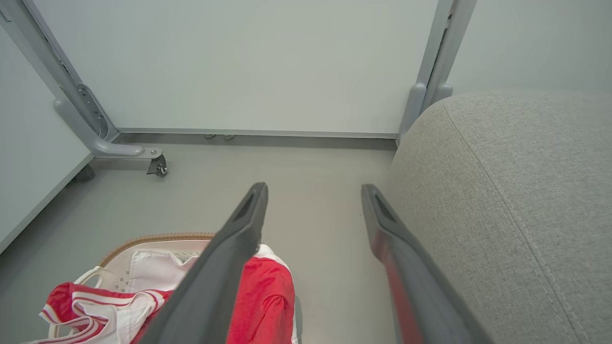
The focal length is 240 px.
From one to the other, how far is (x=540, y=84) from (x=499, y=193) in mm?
586

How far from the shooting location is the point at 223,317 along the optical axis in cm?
6.5

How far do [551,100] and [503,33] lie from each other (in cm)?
32.3

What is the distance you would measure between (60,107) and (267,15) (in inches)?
22.61

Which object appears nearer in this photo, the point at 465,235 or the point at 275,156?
the point at 465,235

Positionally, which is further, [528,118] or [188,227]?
[188,227]

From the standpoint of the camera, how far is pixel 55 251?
553 mm

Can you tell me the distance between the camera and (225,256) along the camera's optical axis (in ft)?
0.235

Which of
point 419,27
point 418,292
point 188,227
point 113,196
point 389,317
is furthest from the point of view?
point 113,196

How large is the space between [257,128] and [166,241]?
1.416 ft

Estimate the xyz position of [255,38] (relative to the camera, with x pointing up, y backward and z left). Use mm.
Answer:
(317, -558, 117)

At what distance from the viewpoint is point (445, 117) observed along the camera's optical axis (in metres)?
0.333

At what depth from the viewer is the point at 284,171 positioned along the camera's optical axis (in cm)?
71.6

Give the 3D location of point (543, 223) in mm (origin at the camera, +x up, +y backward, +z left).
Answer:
(-44, -188, -200)

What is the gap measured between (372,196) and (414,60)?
0.591 meters

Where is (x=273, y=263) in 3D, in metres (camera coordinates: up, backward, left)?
(-0.138, -0.348, 0.046)

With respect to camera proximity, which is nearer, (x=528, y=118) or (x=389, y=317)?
(x=528, y=118)

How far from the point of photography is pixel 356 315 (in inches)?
17.18

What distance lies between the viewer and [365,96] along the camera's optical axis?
25.06 inches

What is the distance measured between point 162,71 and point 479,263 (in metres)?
0.776

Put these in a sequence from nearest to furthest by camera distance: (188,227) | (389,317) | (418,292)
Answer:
1. (418,292)
2. (389,317)
3. (188,227)

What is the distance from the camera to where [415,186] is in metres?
0.338

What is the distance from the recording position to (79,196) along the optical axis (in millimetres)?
678
